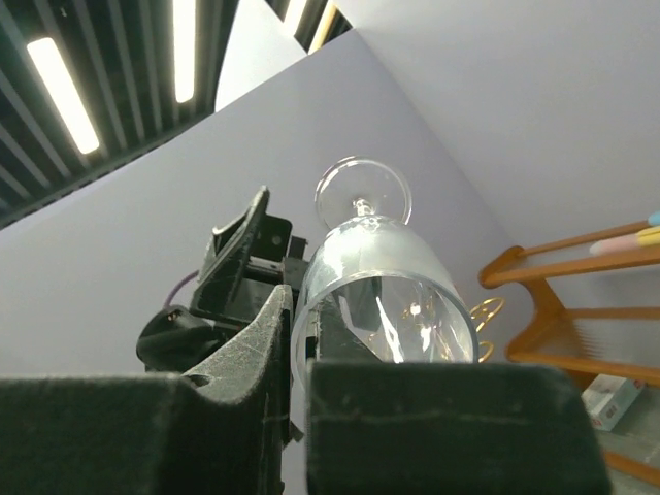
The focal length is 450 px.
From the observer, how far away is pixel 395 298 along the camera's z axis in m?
0.155

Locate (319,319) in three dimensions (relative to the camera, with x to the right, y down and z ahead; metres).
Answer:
(-0.003, 0.018, 0.115)

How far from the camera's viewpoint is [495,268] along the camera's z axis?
806mm

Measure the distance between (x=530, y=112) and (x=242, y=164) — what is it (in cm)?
54.5

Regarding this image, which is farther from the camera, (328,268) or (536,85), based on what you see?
(536,85)

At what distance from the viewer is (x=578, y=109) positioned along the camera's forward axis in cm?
67.1

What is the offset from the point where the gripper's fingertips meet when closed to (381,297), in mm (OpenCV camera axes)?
(25, -1, 7)

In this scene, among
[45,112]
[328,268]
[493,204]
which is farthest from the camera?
[45,112]

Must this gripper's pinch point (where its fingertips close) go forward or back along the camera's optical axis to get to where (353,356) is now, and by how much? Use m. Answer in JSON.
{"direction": "back", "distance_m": 0.062}

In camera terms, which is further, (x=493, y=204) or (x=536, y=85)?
(x=493, y=204)

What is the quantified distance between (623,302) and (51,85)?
2.748 meters

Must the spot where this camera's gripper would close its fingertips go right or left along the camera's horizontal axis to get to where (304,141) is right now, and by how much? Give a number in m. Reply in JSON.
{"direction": "left", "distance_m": 0.046}

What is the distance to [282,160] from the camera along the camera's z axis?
0.928 metres

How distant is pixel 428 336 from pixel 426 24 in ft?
2.713

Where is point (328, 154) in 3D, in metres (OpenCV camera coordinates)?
(-0.004, -0.197, 0.945)

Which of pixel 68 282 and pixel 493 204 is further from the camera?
pixel 493 204

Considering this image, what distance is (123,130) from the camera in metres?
3.219

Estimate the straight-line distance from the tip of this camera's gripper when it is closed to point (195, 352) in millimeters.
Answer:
228

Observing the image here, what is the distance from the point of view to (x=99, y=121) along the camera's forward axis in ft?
9.769

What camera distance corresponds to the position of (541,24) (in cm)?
64.4

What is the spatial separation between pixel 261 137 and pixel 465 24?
1.444ft

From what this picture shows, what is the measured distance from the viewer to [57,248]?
84.1 centimetres

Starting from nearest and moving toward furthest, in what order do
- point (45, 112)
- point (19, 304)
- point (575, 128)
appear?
point (575, 128) < point (19, 304) < point (45, 112)

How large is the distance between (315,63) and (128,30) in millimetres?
2092

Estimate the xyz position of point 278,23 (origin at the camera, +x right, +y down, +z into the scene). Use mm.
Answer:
(-132, -578, 1143)

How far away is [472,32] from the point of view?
75.5 centimetres

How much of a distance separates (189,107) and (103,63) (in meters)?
0.962
